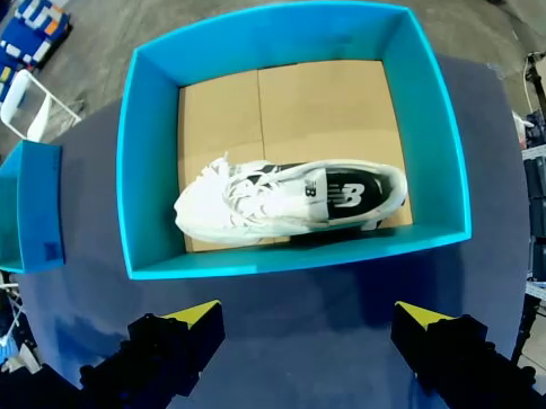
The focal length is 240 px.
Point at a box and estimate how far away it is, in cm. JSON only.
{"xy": [276, 35], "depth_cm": 25.2}
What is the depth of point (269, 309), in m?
0.345
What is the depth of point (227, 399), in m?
0.351
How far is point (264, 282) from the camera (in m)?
0.343
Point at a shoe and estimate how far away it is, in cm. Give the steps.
Pixel: (237, 204)
Opposite edges: (290, 235), (291, 165)
Size in the image = √((291 − 290)² + (235 − 165)²) = 70 px
Actual size ≈ 7.2 cm
Depth = focal length × actual size ÷ size in the image = 240 × 7.2 ÷ 70 = 24.7 cm
